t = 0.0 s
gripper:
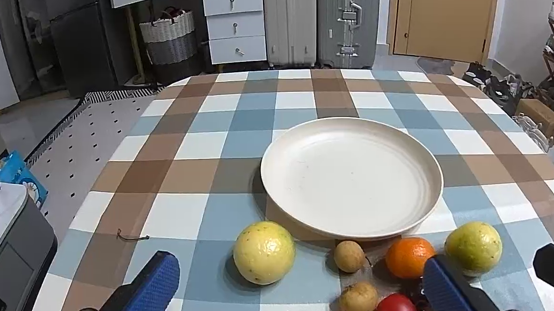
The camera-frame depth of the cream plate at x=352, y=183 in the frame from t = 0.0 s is 322 mm.
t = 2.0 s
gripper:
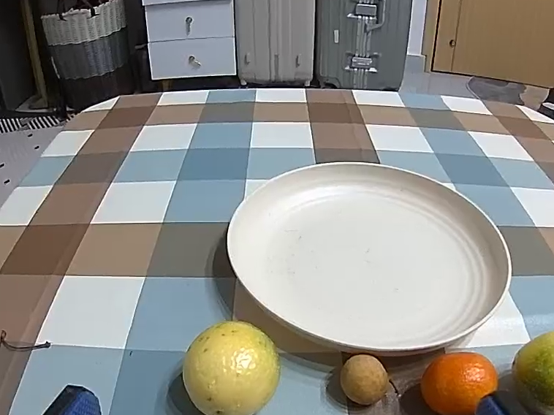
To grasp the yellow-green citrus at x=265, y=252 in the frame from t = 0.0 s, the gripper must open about 50 mm.
